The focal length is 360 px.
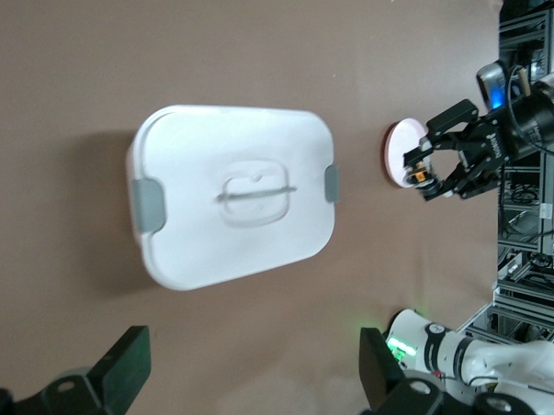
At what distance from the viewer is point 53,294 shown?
19.91 inches

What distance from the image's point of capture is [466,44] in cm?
111.5

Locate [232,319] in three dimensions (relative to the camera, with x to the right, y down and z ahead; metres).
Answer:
(-0.086, 0.218, 0.690)

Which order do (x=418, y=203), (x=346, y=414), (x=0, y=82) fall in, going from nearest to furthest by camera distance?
1. (x=0, y=82)
2. (x=346, y=414)
3. (x=418, y=203)

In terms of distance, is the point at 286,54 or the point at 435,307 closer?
the point at 286,54

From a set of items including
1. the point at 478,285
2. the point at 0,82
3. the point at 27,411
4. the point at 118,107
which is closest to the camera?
the point at 27,411

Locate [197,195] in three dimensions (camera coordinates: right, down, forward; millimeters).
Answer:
(-102, -16, 461)

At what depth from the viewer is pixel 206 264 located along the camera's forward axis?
47.8 cm

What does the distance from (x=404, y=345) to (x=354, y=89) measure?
67.8cm

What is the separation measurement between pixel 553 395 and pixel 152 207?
788 millimetres

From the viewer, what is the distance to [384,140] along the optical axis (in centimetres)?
91.7

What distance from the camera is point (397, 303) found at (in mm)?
1020

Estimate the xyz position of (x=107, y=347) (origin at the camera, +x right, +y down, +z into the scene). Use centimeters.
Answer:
(-26.7, 22.2, 55.6)

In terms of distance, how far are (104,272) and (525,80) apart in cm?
65.3

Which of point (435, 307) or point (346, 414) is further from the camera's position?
point (435, 307)

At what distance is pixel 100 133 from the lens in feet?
1.721

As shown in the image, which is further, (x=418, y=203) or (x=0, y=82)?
(x=418, y=203)

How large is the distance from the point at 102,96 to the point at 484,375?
3.085 feet

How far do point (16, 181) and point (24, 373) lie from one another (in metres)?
0.269

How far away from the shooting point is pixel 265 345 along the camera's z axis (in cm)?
74.4

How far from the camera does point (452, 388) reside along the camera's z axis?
83.7cm

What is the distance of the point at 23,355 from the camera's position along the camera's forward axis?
49.0 centimetres

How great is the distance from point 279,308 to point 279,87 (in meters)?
0.457
